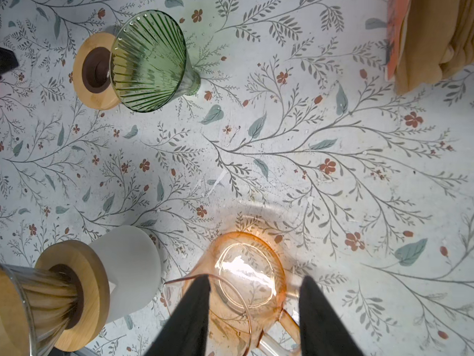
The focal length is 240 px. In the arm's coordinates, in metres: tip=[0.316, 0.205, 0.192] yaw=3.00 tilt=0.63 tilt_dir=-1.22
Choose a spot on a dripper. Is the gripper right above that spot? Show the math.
Dripper: pixel (49, 298)
Spot straight below the gripper: (307, 212)
Gap right in the image ~ -0.201 m
Gap up in the image ~ -0.057 m
Image right, in the arm's axes = (cos(yaw), sin(yaw)) = (cos(3.00), sin(3.00)) = (-0.990, 0.141)
Image up, in the arm's axes = (-sin(yaw), cos(yaw)) = (-0.141, -0.990)
Move = gap right * image right + gap up * image up = -0.201 * (-0.990, 0.141) + (-0.057) * (-0.141, -0.990) = (0.207, 0.028) m
New position = tip + move = (0.316, 0.205) + (0.207, 0.028) = (0.523, 0.233) m
Distance to move = sqrt(0.207**2 + 0.028**2) = 0.209 m
Lined up (within 0.02 m)? 0.209 >= 0.02, so no
